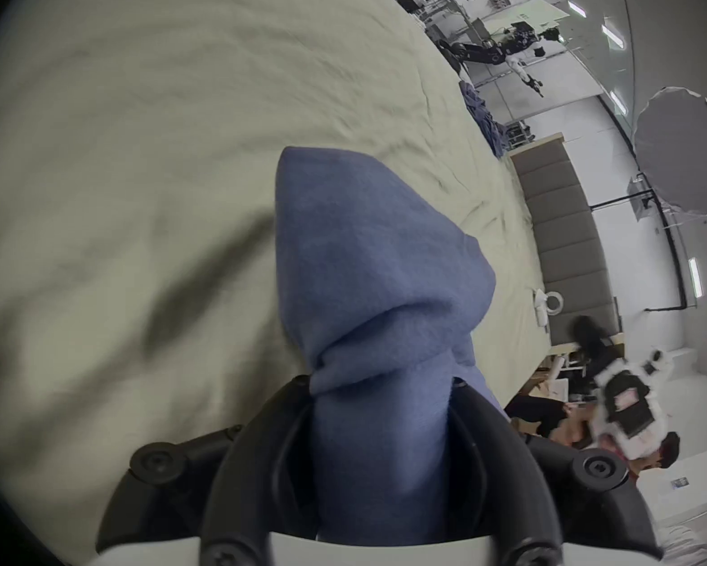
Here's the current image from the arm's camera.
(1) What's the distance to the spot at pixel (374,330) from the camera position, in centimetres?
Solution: The spot at pixel (374,330) sits about 8.0 centimetres away.
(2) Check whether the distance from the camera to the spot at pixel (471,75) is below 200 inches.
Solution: Yep
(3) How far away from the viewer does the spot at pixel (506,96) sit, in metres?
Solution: The depth is 2.215 metres.
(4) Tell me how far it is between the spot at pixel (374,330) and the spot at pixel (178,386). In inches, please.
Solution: Around 3.2 inches, point to point.
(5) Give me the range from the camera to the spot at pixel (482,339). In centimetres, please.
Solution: 29.2 centimetres.
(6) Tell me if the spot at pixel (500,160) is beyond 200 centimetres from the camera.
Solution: Nope
